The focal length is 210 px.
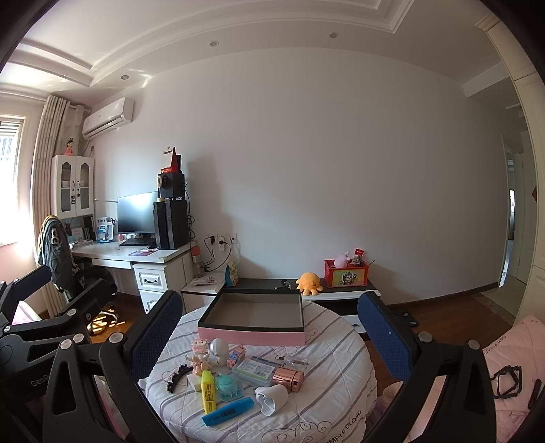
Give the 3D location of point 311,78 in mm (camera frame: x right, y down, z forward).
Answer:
(388, -1389, 1482)

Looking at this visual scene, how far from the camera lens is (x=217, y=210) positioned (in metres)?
1.719

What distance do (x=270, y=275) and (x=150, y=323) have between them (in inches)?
67.09

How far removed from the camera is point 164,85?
5.234ft

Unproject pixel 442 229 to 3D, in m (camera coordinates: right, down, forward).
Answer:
(1.715, -0.040, 1.546)

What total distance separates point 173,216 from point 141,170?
798 millimetres

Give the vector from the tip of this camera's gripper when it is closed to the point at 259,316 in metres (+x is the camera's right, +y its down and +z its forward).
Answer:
(-0.029, 0.222, 0.495)

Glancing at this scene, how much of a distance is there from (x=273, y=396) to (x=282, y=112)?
1.824 meters

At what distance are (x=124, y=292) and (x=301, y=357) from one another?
245.3 centimetres

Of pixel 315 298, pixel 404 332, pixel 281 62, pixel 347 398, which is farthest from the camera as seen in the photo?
pixel 281 62

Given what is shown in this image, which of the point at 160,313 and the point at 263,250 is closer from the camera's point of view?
the point at 160,313

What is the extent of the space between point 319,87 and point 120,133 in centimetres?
211.9

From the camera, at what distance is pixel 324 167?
159.8 centimetres

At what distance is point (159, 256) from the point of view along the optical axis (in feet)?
4.177

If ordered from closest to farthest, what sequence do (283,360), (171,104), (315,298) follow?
(283,360) < (315,298) < (171,104)

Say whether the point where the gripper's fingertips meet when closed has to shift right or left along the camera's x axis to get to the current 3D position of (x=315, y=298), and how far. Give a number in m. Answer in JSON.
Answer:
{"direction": "right", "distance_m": 0.318}

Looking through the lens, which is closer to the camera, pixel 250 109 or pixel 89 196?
pixel 250 109

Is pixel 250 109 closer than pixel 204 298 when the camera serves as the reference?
No

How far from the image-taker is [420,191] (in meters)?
1.530

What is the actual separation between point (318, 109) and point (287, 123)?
0.302 m

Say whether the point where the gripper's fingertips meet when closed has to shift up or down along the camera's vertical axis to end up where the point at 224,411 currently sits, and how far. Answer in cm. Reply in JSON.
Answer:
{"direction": "down", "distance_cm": 27.2}

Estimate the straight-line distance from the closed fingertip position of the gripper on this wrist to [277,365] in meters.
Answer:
0.363

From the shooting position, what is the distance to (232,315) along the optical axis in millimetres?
631

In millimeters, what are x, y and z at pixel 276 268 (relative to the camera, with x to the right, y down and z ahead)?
(62, 293, 1741)

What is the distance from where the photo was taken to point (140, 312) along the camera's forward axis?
5.724 ft

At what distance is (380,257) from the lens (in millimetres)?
1650

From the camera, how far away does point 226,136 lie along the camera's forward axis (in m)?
1.631
